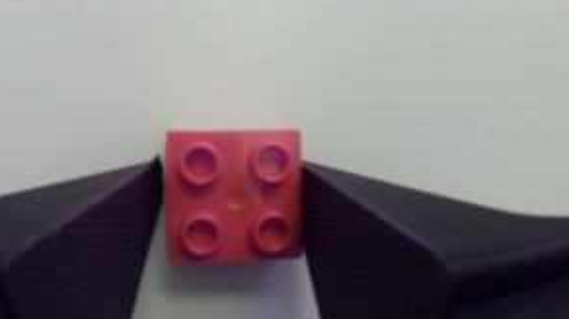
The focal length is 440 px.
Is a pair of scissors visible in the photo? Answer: No, there are no scissors in view.
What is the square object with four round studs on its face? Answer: A red toy brick
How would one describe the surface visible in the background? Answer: It is a plain, pale surface.
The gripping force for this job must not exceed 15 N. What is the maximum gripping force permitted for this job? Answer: The maximum permitted gripping force is 15 N.
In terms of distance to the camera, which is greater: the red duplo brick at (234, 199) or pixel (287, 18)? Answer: pixel (287, 18)
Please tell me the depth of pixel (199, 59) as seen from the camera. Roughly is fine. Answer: around 12 centimeters
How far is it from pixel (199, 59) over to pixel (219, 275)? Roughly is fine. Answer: around 6 centimeters
